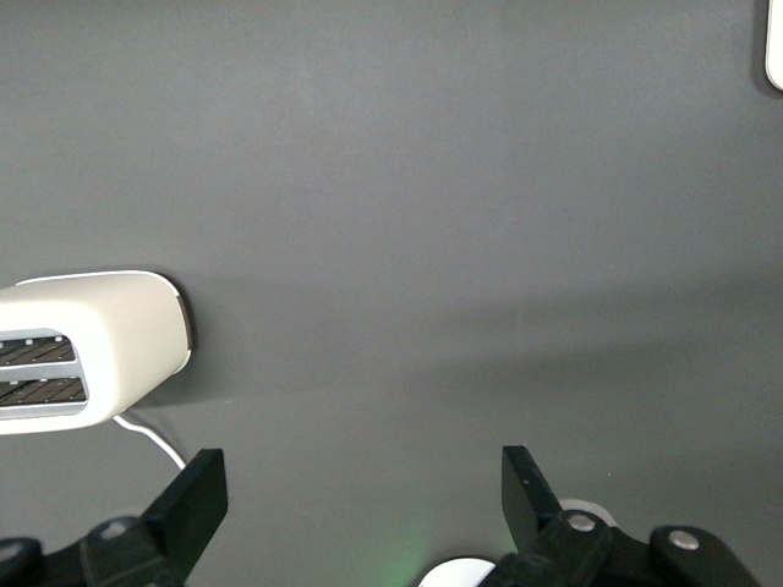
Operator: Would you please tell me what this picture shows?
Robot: It shows a cream-white two-slot toaster on a plain grey surface, seen from above a gripper whose black fingers appear at the bottom, with parts of other white objects at the edges.
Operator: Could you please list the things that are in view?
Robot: There is a white toaster with a white cord, black gripper fingers, and a few partly visible white objects at the edges.
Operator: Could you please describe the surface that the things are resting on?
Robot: They are on a plain, smooth grey surface with soft shadows and a slight sheen.
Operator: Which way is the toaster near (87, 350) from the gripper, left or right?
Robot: left
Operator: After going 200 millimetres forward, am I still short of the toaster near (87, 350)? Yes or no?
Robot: yes
